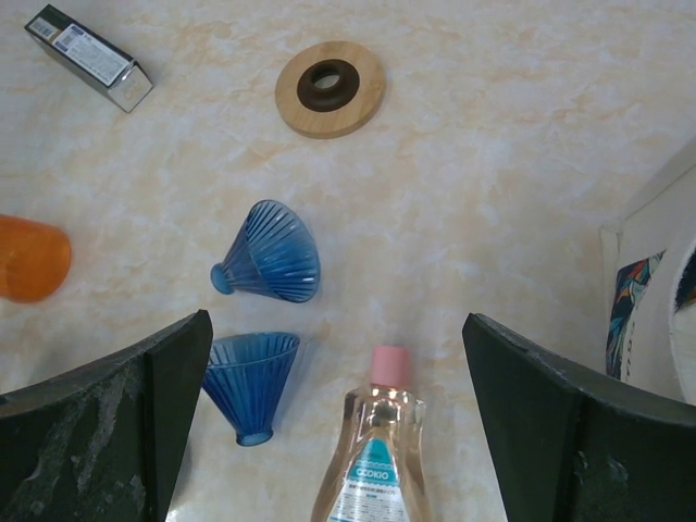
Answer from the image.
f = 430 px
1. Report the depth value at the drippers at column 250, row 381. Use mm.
323 mm
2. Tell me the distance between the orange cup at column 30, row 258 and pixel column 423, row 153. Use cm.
41.8 cm
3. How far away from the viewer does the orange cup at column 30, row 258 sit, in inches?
17.2 in
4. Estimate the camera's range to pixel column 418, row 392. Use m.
0.360 m
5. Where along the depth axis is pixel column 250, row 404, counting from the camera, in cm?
33.2 cm
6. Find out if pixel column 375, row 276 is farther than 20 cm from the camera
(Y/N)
Y
